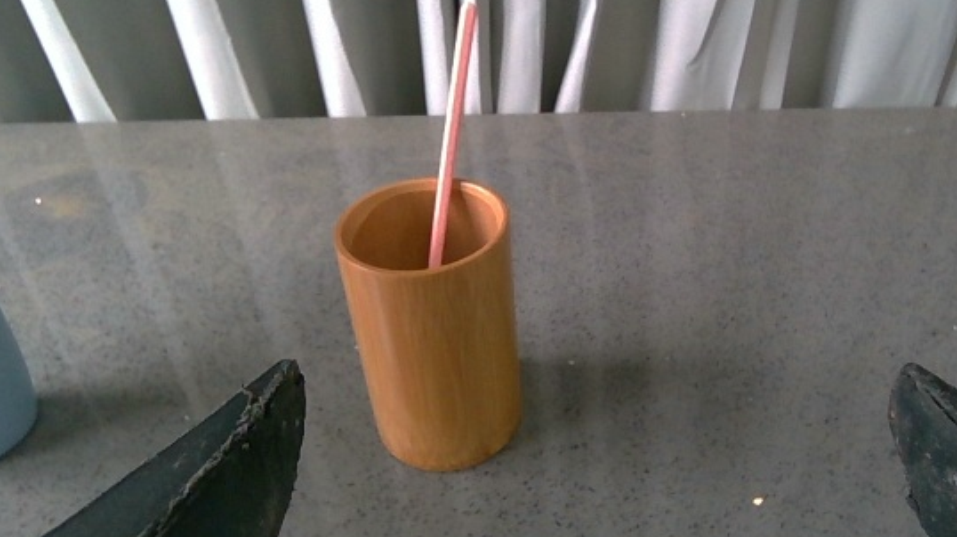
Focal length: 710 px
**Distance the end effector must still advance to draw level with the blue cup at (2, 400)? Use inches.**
Approx. 7.7 in.

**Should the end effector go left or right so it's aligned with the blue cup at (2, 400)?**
Left, that's it.

